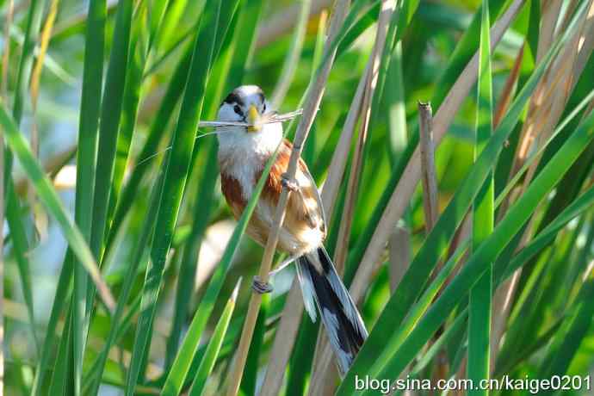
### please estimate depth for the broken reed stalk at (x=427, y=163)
Its depth is about 66.2 cm.

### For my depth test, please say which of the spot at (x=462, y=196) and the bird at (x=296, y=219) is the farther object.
The more distant is the bird at (x=296, y=219).

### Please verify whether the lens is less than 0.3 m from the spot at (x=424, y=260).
No.

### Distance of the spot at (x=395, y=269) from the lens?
I'd say 72.6 cm.

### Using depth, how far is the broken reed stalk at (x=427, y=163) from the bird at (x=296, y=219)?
It comes to 12.2 cm.

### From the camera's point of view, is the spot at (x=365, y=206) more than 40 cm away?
Yes.

